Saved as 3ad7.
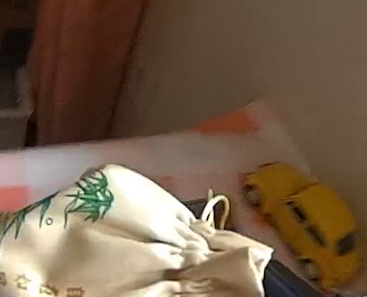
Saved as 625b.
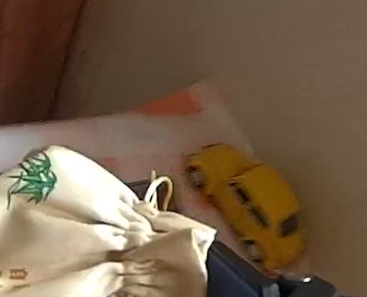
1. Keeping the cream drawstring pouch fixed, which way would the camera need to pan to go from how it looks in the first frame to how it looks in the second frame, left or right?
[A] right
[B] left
A
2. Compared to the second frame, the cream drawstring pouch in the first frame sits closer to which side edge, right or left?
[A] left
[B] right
B
